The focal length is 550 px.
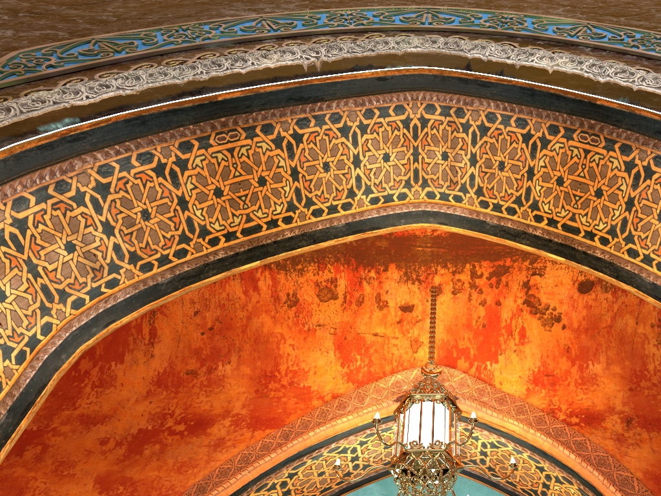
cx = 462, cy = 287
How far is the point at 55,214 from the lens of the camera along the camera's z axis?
264 cm

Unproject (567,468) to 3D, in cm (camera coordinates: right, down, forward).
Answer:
(96, 163, 494)

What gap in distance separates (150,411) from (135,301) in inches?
97.3

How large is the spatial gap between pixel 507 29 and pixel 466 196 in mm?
1214

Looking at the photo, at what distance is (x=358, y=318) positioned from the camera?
5492mm

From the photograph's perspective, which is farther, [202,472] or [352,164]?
[202,472]

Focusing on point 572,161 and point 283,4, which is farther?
point 283,4

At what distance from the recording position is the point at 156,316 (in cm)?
541

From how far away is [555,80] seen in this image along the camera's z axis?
313 cm

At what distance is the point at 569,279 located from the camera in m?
5.45

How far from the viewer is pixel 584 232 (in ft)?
11.4

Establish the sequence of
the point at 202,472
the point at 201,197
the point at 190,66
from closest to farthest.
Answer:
the point at 190,66 < the point at 201,197 < the point at 202,472

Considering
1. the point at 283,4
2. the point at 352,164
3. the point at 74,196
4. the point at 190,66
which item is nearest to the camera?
the point at 74,196

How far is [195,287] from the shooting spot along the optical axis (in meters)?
3.42

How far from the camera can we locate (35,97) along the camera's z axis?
2.53m

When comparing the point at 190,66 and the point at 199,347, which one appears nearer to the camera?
the point at 190,66

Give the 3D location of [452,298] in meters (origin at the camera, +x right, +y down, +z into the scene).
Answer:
(-0.10, 0.11, 5.49)

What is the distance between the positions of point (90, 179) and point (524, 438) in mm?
3918

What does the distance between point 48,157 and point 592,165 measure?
2741 millimetres

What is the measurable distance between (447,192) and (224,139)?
142 cm

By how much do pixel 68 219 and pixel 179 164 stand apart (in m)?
0.58

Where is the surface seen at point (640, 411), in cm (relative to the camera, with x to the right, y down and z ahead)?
(173, 120, 530)

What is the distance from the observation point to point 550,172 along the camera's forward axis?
3.37 m
